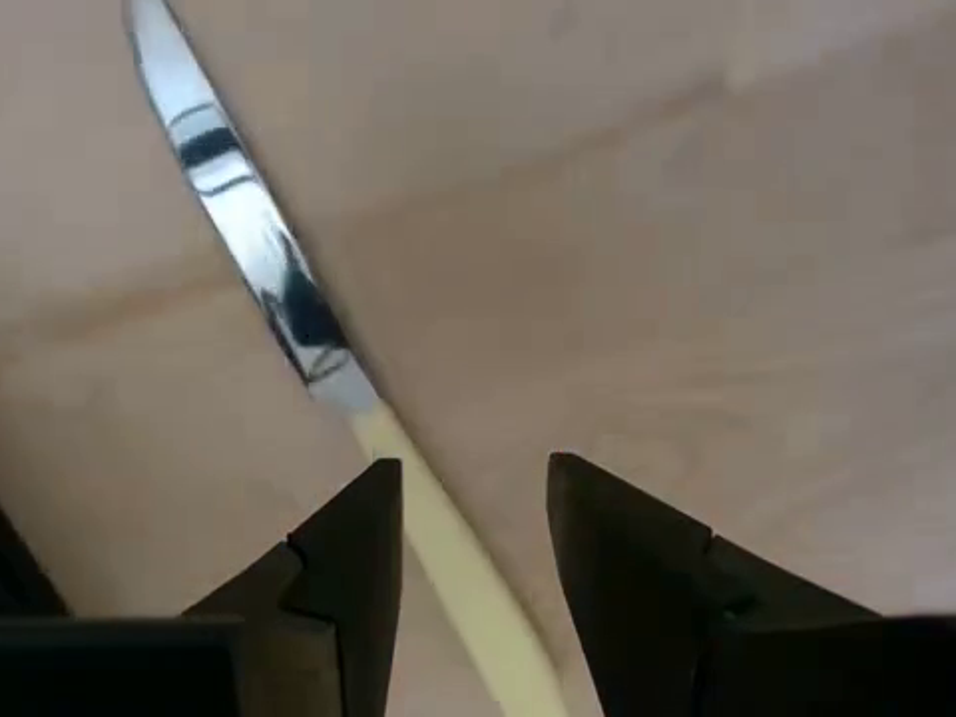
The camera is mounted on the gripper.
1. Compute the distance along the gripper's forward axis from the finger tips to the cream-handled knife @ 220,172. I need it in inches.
2.7
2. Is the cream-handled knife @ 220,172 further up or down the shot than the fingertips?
up
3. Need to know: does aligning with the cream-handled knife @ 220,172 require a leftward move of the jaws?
yep
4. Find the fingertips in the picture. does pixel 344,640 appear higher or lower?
lower
